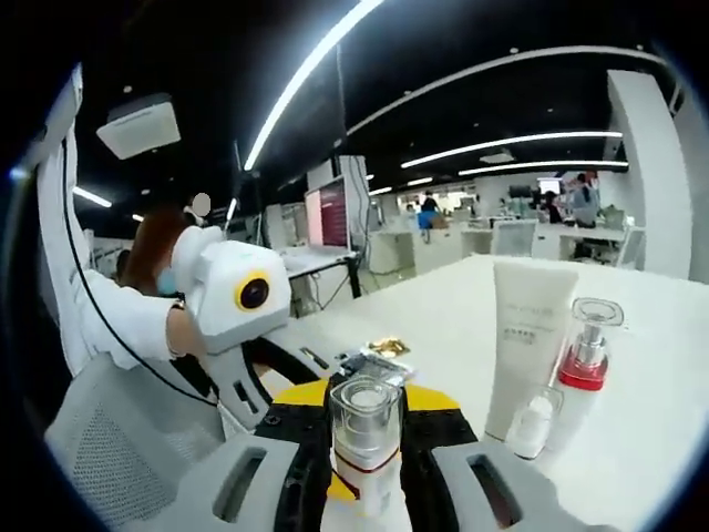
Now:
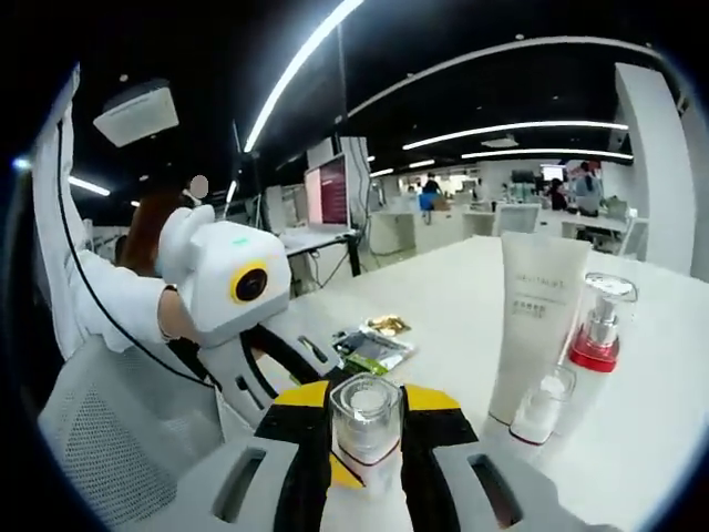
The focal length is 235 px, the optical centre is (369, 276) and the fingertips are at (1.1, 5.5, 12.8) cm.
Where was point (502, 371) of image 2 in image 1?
[495, 391]
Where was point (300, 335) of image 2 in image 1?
[302, 346]
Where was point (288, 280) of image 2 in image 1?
[288, 298]
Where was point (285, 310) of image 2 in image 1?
[285, 326]
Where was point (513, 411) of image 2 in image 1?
[505, 429]
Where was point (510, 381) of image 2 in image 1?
[502, 403]
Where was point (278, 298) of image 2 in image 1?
[279, 312]
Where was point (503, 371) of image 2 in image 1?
[496, 392]
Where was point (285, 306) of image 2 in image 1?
[285, 322]
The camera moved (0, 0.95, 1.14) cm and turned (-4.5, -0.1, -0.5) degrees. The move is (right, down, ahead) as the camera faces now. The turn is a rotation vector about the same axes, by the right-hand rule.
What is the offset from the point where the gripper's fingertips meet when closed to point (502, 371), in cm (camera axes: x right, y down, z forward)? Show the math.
In image 1: (495, 391)
Lens distortion: too large to triangulate
Depth by eye ≈ 14.8 cm
Right of the camera ≈ 10.2 cm
Down from the camera ≈ 7.3 cm
From the fingertips = (right, down, depth) − fingertips = (10.2, 7.3, 14.8) − (1.1, 5.5, 12.8) = (9.1, 1.8, 2.0) cm
Would the fingertips close on that exact spot? no
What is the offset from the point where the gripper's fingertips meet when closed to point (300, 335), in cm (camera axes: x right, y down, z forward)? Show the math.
In image 1: (302, 346)
Lens distortion: small
Without the rotation = (302, 346) rotated by (4.5, 0.1, 0.5) degrees = (303, 326)
Disparity in y = 326 − 335 = -9 px, too small to triangulate
Depth by eye ≈ 16.5 cm
Right of the camera ≈ -5.1 cm
Down from the camera ≈ 4.4 cm
From the fingertips = (right, down, depth) − fingertips = (-5.1, 4.4, 16.5) − (1.1, 5.5, 12.8) = (-6.2, -1.1, 3.7) cm
Would the fingertips close on that exact spot? no
